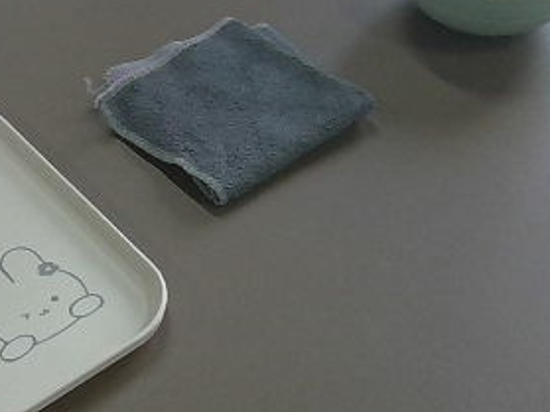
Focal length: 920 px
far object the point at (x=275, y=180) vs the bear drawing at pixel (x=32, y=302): point at (x=275, y=180)
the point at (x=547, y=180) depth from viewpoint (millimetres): 542
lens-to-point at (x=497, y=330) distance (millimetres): 466
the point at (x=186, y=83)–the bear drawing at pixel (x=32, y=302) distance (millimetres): 182
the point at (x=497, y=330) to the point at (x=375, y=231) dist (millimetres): 85
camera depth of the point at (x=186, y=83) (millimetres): 573
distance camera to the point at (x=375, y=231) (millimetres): 508
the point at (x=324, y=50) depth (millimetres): 617
